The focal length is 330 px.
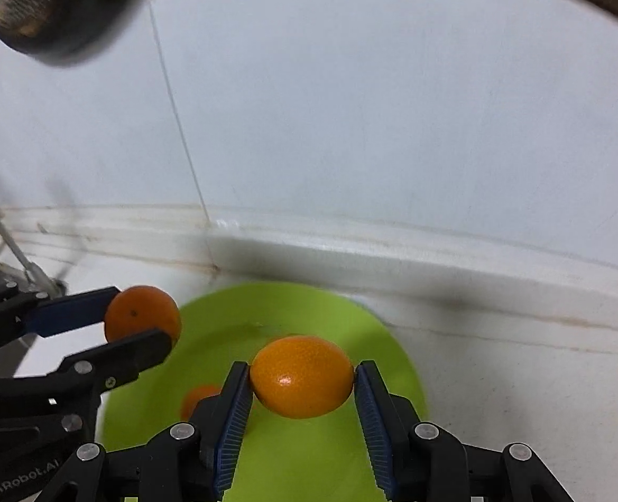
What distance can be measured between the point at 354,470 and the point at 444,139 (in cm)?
20.2

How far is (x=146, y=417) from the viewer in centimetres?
18.1

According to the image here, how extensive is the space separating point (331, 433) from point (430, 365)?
0.281 feet

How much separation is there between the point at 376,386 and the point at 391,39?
0.547 ft

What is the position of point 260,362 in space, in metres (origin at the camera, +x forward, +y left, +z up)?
(0.105, 0.016, -0.037)

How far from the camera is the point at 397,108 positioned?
6.80 inches

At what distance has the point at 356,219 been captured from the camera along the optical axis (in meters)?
0.237

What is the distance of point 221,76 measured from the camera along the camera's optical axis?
18.4 centimetres

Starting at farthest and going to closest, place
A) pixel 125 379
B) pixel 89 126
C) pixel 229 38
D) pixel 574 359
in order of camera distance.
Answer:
1. pixel 89 126
2. pixel 574 359
3. pixel 229 38
4. pixel 125 379

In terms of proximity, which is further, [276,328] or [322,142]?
[276,328]

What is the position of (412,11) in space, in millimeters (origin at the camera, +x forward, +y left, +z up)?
(131, -54, 127)

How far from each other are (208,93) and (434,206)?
171 millimetres

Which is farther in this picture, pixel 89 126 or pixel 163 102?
pixel 89 126

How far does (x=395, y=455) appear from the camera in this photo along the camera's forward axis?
6.4cm

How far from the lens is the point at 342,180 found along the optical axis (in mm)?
217

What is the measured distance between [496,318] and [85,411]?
27.4cm

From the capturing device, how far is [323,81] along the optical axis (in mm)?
173

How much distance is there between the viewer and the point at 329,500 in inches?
5.64

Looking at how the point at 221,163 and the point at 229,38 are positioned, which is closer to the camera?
the point at 229,38

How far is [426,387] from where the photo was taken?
0.199 metres

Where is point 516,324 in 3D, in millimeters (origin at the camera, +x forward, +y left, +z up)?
(225, -172, -56)

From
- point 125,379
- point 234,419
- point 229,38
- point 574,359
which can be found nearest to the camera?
point 234,419

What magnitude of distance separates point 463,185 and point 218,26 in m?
0.183
